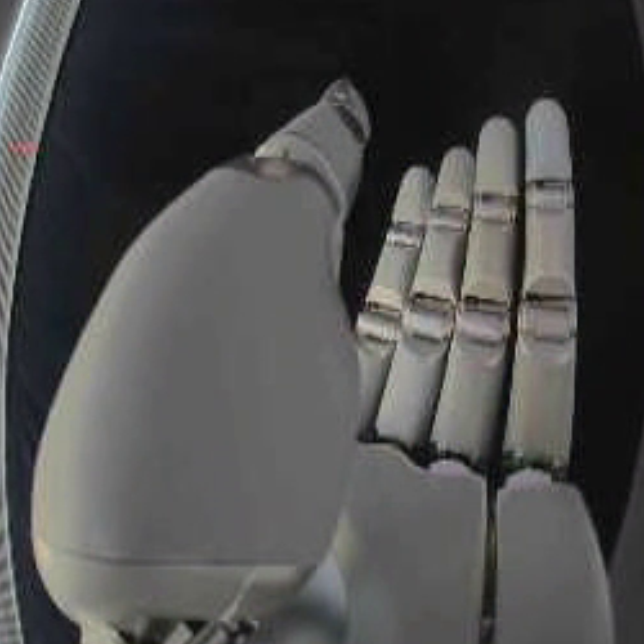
camera range to point x=611, y=104 (cm) = 39
camera range to point x=191, y=24 (cm) = 68
camera range to point x=78, y=6 (cm) = 88
